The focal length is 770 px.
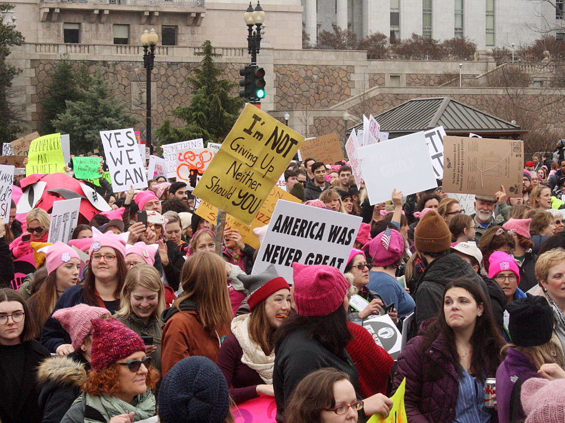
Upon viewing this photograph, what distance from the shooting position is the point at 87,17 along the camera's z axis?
154 feet

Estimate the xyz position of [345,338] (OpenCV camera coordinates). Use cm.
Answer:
(27, 54, 328)

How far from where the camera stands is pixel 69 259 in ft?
16.7

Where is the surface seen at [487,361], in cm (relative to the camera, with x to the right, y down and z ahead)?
(95, 69, 359)

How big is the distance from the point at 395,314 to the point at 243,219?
1556 mm

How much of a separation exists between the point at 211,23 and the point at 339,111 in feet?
40.4

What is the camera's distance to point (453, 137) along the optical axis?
8.95 m

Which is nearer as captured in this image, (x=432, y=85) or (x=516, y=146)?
(x=516, y=146)

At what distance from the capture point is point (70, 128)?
3806 cm

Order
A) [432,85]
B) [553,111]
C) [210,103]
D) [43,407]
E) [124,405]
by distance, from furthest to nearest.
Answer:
[432,85]
[553,111]
[210,103]
[43,407]
[124,405]

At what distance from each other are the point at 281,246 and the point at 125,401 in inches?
78.3

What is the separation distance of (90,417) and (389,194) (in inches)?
215

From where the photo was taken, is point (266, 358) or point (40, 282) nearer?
point (266, 358)

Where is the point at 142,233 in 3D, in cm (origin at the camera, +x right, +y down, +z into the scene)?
(-117, 18, 641)

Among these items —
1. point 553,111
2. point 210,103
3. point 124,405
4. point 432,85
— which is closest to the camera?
point 124,405

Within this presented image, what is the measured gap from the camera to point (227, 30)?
161 feet

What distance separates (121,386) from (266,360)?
914mm

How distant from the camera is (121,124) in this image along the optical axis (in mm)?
38559

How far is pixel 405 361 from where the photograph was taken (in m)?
3.58

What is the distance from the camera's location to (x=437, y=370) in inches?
138

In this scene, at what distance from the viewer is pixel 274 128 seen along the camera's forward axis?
5890mm

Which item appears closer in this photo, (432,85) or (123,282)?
(123,282)

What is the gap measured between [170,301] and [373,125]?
21.1 ft
